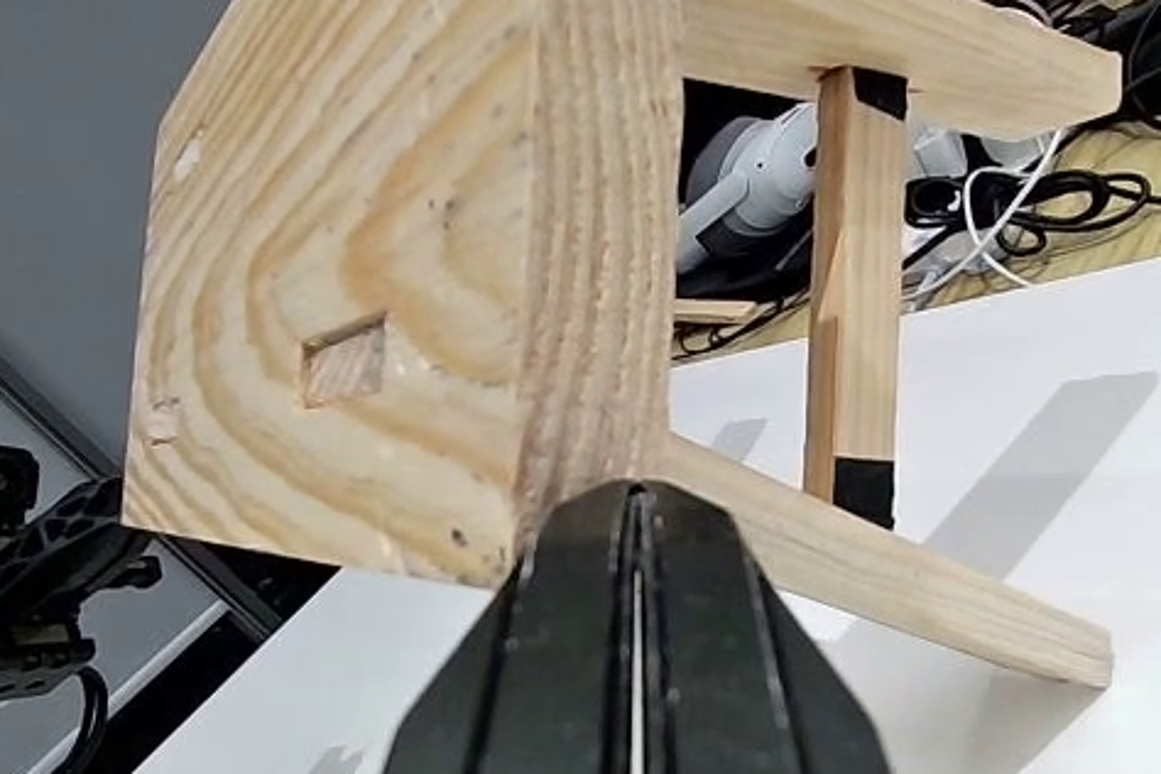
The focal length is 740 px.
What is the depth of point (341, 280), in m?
0.14
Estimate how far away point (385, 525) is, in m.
0.12
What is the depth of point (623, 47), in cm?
11.5
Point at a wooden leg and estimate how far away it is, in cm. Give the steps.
Location: (863, 143)
Edge pixels: (811, 294), (896, 297)
Span in pixels = sqrt((896 - 811)**2 + (297 - 294)**2) = 85 px
Physical span ~ 2.1 cm
Depth = focal length * physical span / span in pixels = 740 * 2.1 / 85 = 18.3 cm
